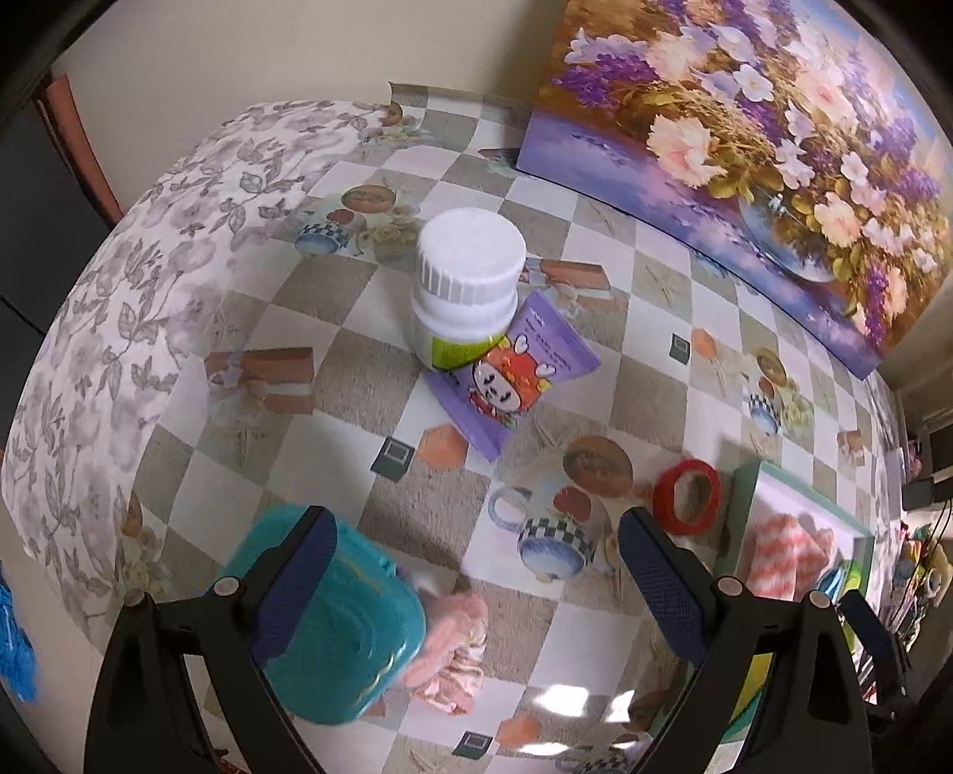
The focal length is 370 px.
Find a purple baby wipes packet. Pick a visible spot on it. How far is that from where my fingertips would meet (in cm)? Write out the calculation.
Where the fingertips would meet: pixel (474, 503), depth ≈ 13.1 cm
Purple baby wipes packet: pixel (484, 396), depth ≈ 20.6 cm
Ahead = object depth − fingertip depth = 20.6 − 13.1 = 7.5 cm
Right of the fingertips ≈ 0.6 cm
Down from the fingertips ≈ -4.2 cm
Distance = √(ahead² + right² + down²) = √(7.5² + 0.6² + (-4.2)²) = 8.6 cm
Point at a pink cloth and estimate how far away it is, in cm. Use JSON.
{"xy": [441, 681], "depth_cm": 15.8}
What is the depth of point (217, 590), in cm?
6.2
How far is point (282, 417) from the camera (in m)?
0.22
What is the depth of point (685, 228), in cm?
30.4
